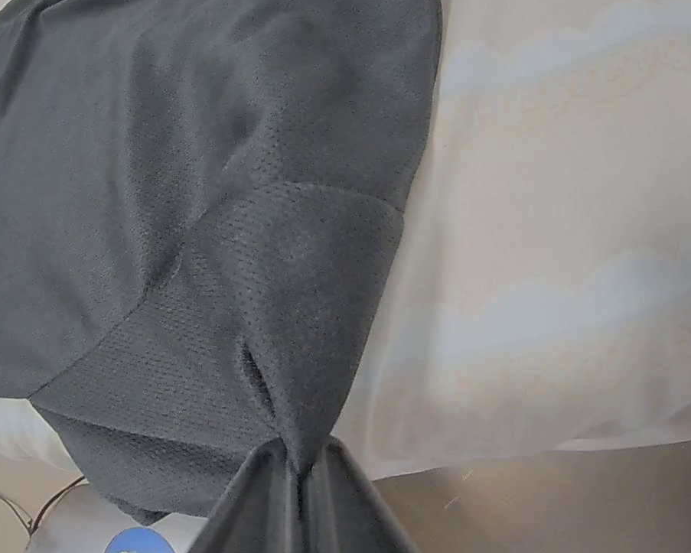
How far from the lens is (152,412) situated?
4.41 inches

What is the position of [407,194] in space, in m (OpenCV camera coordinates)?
(0.018, -0.023, 0.113)

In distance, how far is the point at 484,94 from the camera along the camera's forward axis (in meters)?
0.12

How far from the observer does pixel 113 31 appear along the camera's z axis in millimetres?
170

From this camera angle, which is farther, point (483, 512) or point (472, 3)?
point (483, 512)

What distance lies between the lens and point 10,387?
0.14 meters

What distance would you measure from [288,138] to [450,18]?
0.262 feet

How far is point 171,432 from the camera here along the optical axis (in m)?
0.11

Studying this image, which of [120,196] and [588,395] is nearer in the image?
[588,395]

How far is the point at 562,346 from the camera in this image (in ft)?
0.34

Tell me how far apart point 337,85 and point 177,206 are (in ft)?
0.22

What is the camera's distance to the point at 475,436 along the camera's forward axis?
0.12 m

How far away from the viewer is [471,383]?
0.354 feet

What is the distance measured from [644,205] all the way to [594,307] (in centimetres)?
3.3

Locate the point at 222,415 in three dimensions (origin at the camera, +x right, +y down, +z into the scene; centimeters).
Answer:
(-3.4, 4.0, 10.7)

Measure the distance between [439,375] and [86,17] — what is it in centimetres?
28.0

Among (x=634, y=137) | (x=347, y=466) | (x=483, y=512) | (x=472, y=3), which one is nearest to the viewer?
(x=347, y=466)

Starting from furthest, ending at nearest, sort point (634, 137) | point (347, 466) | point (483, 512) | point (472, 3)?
point (483, 512), point (472, 3), point (634, 137), point (347, 466)

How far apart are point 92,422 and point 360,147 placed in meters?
0.13

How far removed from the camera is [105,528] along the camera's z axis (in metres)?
0.31

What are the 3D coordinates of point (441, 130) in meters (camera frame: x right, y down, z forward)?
(0.031, -0.045, 0.118)

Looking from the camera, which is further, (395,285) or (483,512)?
(483,512)

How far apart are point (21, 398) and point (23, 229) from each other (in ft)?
0.27
